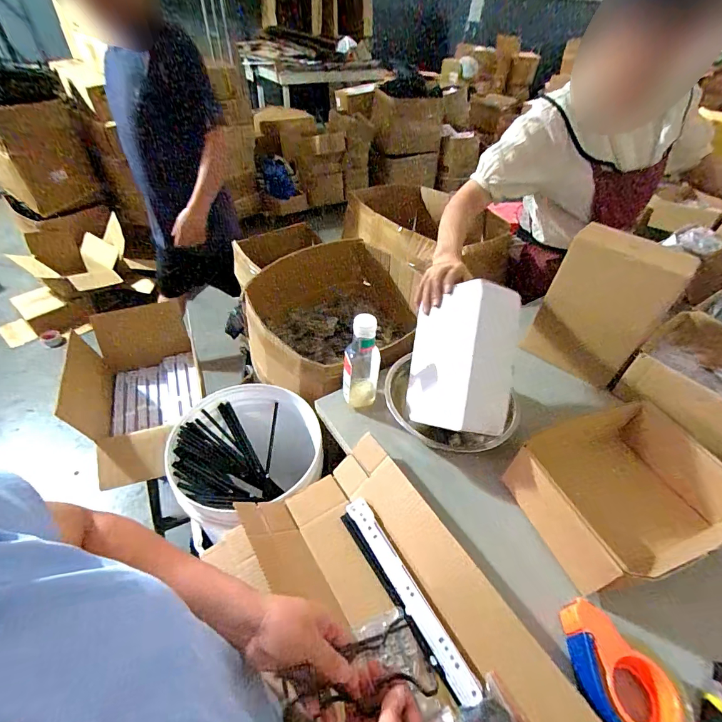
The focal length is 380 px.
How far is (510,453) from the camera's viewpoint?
2.142ft

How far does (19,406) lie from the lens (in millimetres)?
1921

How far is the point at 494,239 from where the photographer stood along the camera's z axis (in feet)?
3.517

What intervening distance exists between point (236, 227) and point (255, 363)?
0.920 m

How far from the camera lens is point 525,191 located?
3.161ft

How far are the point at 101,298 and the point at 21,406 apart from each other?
2.705ft

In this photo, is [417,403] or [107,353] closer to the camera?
[417,403]

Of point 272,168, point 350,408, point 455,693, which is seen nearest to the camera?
point 455,693

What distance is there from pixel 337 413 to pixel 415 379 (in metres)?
0.174

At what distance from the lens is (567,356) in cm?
87.1

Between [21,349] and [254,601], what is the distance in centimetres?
263.2

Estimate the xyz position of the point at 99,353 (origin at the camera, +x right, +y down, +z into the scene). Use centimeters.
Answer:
(-81.2, -2.2, 118.8)

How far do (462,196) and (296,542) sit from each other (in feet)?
2.708

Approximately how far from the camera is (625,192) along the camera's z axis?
1005 millimetres

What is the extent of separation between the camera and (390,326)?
1.243 metres

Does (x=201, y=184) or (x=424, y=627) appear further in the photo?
(x=201, y=184)

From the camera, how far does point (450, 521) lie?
0.638 metres

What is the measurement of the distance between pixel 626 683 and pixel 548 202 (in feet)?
3.269

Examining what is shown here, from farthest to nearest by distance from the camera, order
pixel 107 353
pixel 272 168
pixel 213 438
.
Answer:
pixel 272 168 → pixel 107 353 → pixel 213 438

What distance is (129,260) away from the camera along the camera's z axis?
7.811ft

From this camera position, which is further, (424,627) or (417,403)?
(417,403)

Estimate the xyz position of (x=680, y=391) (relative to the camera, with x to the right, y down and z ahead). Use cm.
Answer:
(62.6, 6.0, 75.1)

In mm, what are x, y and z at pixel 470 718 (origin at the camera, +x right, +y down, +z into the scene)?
(130, 427, 458)
